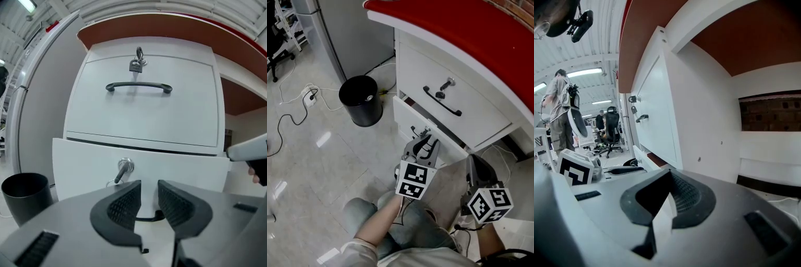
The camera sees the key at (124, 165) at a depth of 0.109 meters.
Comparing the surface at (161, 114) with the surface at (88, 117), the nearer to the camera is the surface at (161, 114).
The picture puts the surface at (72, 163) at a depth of 0.131 meters.
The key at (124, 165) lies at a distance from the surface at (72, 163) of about 0.094 meters.
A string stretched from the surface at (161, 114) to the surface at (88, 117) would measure 0.133 meters.
